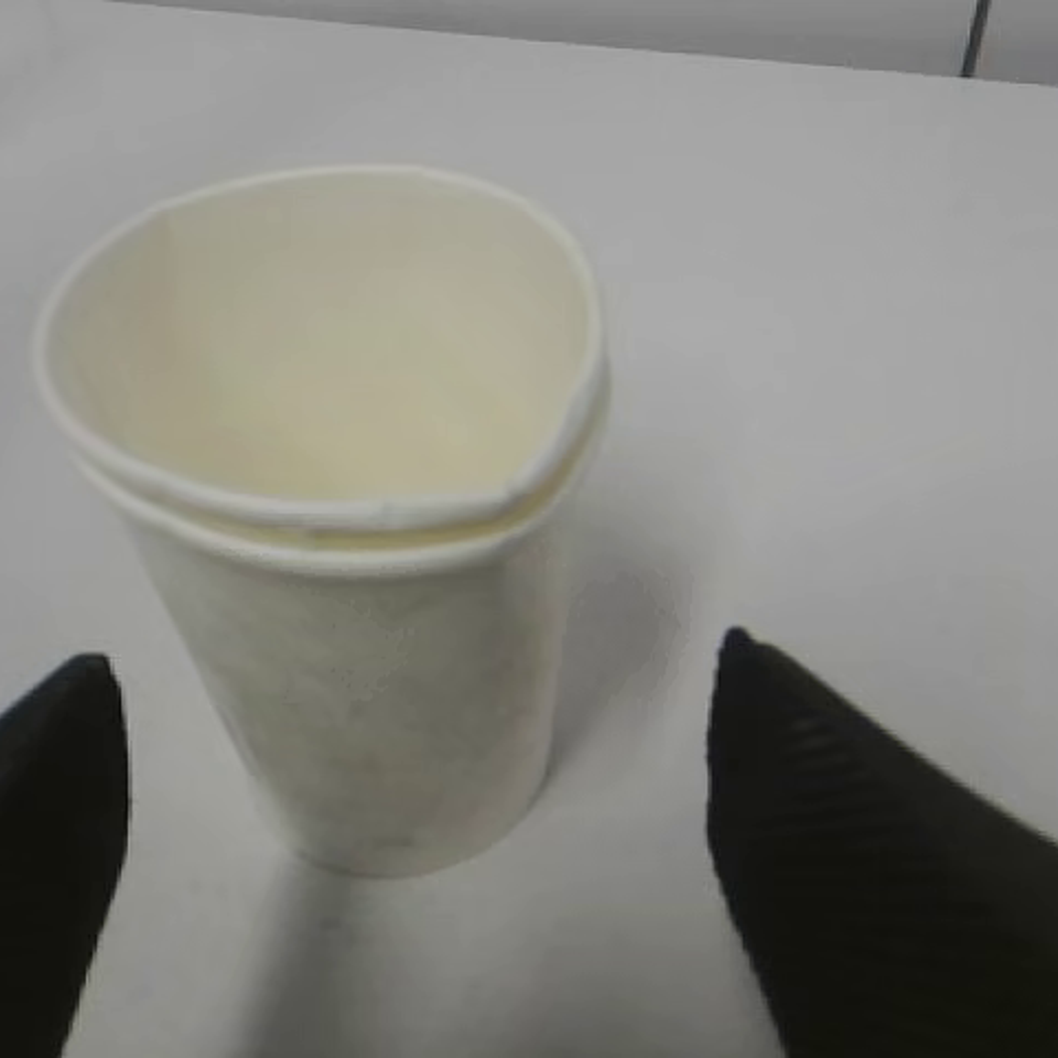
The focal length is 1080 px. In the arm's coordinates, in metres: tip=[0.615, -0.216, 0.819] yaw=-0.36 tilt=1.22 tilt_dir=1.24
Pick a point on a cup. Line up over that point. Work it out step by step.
Cup: pixel (325, 380)
Spot straight below the gripper: (435, 942)
Gap right in the picture ≈ -0.014 m
Gap up in the picture ≈ 0.068 m
Picture right, in the arm's axes = (cos(yaw), sin(yaw)) = (cos(-0.36), sin(-0.36)) = (0.936, -0.352)
Picture up, in the arm's axes = (-sin(yaw), cos(yaw)) = (0.352, 0.936)
Move = gap right * picture right + gap up * picture up = -0.014 * (0.936, -0.352) + 0.068 * (0.352, 0.936) = (0.011, 0.069) m
Goal = tip + move = (0.615, -0.216) + (0.011, 0.069) = (0.626, -0.147) m
Distance to move = sqrt(0.011^2 + 0.069^2) = 0.070 m
Lined up before the move (within 0.02 m)? 0.070 >= 0.02, so no
